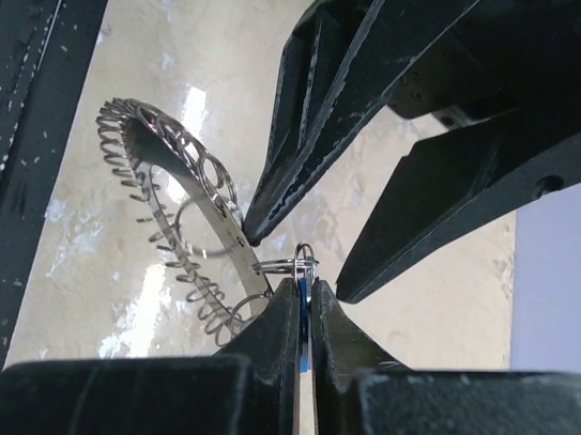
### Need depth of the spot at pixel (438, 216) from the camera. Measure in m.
0.134 m.

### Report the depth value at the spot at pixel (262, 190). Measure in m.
0.146 m.

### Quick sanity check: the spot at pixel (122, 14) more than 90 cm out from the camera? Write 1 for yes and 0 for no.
0

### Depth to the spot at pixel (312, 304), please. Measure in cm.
11.6 cm.

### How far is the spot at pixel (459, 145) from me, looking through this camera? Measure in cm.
14.3 cm.

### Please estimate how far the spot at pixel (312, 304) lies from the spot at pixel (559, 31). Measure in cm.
9.7 cm.

